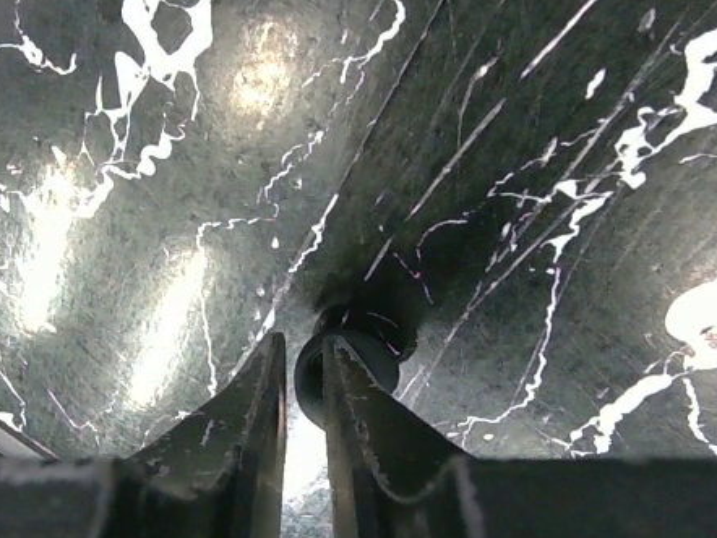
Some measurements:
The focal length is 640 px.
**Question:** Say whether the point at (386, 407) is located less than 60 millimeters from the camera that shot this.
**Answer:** no

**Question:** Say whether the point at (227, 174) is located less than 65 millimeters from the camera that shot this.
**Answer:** no

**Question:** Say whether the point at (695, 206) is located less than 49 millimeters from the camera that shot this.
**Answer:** no

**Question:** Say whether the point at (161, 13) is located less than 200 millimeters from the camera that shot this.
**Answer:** yes

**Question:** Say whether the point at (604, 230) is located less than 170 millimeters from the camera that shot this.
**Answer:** yes

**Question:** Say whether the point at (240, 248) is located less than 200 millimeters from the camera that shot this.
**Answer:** yes

